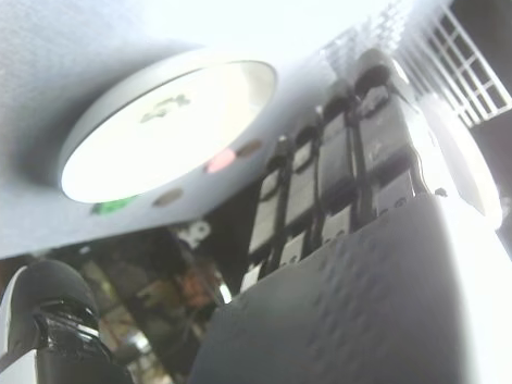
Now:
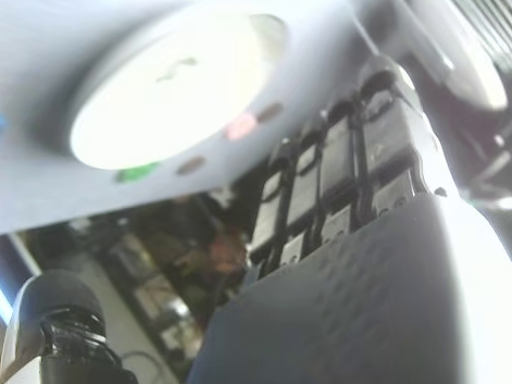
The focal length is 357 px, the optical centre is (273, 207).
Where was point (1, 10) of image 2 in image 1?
[3, 47]
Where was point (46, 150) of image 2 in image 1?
[26, 182]
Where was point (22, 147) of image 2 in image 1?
[2, 179]
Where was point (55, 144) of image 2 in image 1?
[37, 176]
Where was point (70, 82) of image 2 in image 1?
[61, 116]
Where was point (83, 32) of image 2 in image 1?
[81, 70]
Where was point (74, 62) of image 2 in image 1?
[68, 98]
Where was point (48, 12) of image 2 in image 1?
[49, 51]
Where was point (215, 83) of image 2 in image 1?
[203, 121]
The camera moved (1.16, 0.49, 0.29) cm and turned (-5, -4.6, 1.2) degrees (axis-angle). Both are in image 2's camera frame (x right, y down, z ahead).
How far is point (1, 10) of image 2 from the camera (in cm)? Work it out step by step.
Same point in image 1: (3, 47)
Lens distortion: small
With the camera's turn undone = (3, 47) rotated by (5, 4.6, -1.2) degrees = (32, 24)
Disparity in x = 32 - 1 = 31 px
Pixels from centre = 32 - 273 = -241 px
Depth = (focal length * move right - pixels from centre * move ahead) / disparity = (357 * 1.16 - (-241) * 0.29) / 31 = (414.12 - (-69.89)) / 31 = 484.01 / 31 = 15.6 cm
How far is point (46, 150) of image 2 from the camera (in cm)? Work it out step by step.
Same point in image 1: (26, 182)
Lens distortion: small
With the camera's turn undone = (26, 182) rotated by (5, 4.6, -1.2) degrees = (64, 157)
Disparity in x = 64 - 46 = 18 px
Pixels from centre = 64 - 273 = -209 px
Depth = (focal length * move right - pixels from centre * move ahead) / disparity = (357 * 1.16 - (-209) * 0.29) / 18 = (414.12 - (-60.61)) / 18 = 474.73 / 18 = 26.4 cm
